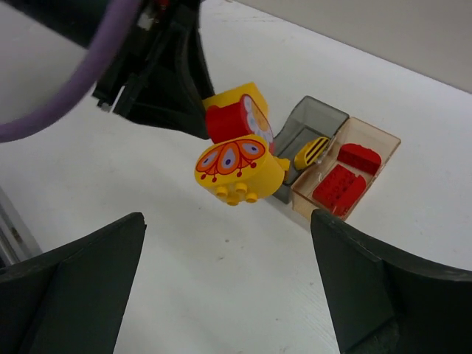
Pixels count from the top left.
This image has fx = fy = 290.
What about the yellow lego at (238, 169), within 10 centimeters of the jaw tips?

Yes.

